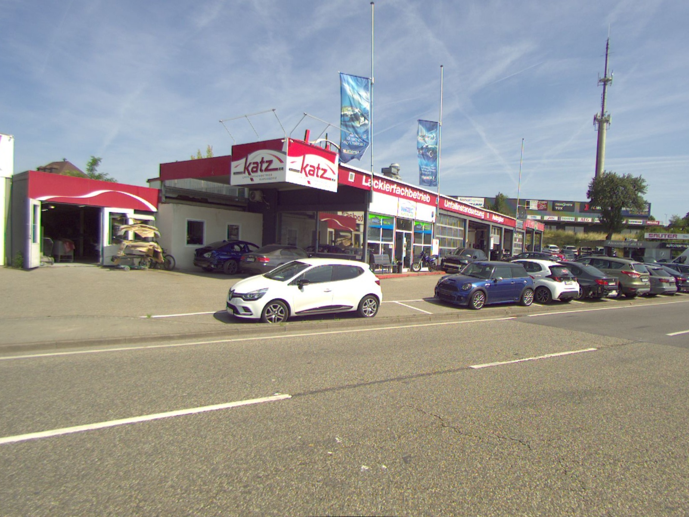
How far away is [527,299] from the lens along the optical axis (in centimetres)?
1512

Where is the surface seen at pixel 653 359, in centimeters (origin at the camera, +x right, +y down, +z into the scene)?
(498, 155, 666)

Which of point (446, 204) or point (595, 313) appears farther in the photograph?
point (446, 204)

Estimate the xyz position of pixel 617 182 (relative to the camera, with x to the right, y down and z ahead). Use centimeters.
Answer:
(4822, -1300, 7364)

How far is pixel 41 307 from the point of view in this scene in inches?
403

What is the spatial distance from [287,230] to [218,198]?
13.4 feet

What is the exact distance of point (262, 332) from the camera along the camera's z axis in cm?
880

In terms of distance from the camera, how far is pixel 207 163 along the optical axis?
17673mm

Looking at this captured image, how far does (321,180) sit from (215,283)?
18.3 ft

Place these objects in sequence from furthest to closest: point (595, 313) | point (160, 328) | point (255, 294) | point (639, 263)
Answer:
point (639, 263)
point (595, 313)
point (255, 294)
point (160, 328)

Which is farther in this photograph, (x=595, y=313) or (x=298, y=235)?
(x=298, y=235)

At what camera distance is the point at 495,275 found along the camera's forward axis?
541 inches

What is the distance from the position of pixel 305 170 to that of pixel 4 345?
11.0 meters

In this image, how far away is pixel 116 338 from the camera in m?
7.59

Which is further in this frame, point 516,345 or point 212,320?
point 212,320

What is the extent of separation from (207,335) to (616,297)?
52.5 ft

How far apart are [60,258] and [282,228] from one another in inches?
415

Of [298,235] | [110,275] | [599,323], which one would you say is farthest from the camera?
[298,235]

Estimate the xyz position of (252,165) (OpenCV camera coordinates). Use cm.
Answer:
(-342, -336, 1605)

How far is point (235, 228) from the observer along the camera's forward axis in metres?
22.3

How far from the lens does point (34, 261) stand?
631 inches

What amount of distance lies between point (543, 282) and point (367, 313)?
7.88 meters

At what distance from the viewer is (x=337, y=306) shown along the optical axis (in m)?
10.7
